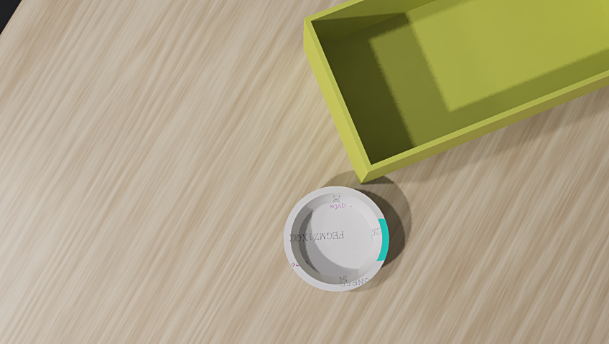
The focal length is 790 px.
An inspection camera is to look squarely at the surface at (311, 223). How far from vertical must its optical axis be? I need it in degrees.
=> 0
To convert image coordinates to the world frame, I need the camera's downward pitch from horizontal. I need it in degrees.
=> 82
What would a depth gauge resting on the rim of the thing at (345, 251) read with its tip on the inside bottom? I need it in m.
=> 0.011
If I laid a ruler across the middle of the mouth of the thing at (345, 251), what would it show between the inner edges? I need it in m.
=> 0.043
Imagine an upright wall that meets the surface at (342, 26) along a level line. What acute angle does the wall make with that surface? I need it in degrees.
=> 0
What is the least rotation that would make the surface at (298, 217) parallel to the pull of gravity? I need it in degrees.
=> 19
